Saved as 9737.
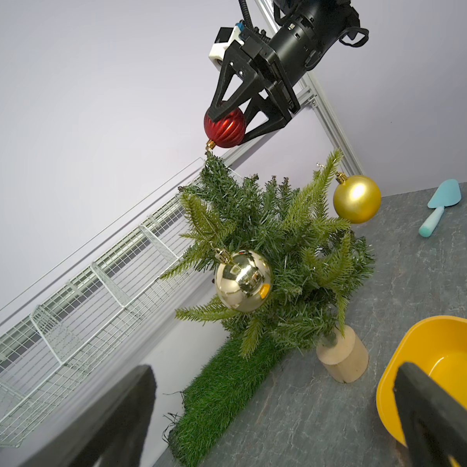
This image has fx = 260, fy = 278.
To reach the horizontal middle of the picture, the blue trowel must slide left.
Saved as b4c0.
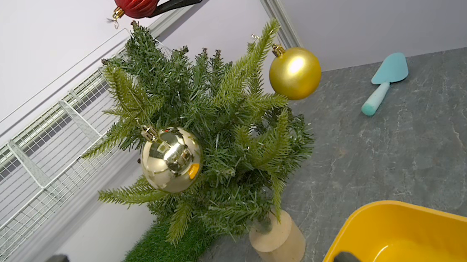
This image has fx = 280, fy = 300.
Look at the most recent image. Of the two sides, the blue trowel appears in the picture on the right.
